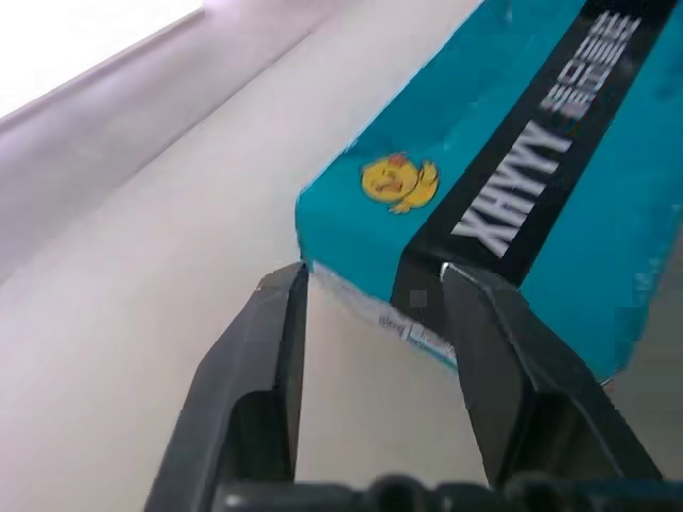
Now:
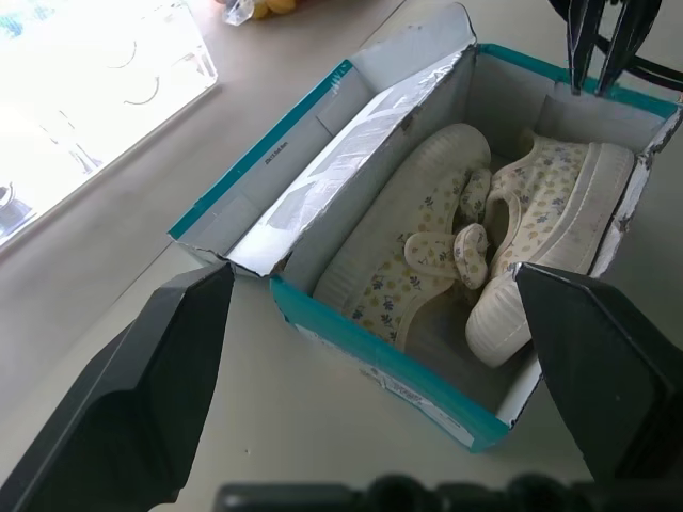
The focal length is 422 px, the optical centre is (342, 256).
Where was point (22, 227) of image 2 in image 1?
out of view
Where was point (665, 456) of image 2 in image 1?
on the gripper
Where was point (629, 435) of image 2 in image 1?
on the gripper
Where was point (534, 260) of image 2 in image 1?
hidden
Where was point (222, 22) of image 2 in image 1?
out of view
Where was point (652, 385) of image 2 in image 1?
on the gripper
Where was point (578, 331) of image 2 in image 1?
on the gripper
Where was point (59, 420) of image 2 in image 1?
on the gripper
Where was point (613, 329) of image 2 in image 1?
on the gripper
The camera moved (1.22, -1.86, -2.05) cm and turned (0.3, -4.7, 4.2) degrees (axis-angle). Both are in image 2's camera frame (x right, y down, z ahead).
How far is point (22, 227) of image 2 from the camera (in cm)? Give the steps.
In image 1: out of view, so can't triangulate
Estimated depth ≈ 32.1 cm
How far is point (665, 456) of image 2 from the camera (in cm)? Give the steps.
In image 1: it moves with the camera, so can't triangulate
Estimated depth ≈ 6.0 cm
